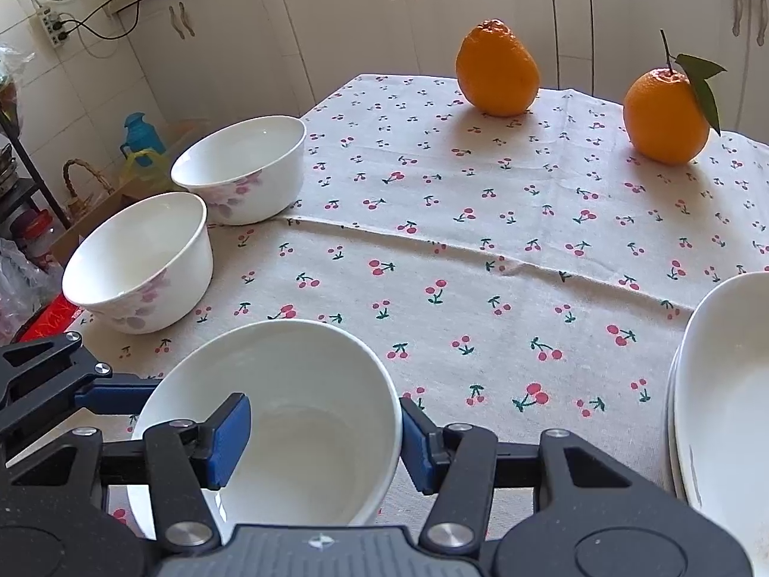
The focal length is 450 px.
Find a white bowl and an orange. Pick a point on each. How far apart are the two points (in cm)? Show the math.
White bowl: pixel (241, 183), depth ≈ 28.7 cm
Orange: pixel (496, 70), depth ≈ 33.3 cm
Difference in the image plane ≈ 24.4 cm
Depth difference = 33.3 - 28.7 = 4.6 cm
Distance = √(difference in the image plane² + depth difference²) = √(24.4² + 4.6²) = 24.8 cm
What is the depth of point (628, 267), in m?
0.222
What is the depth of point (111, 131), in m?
1.565
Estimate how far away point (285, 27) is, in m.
1.125
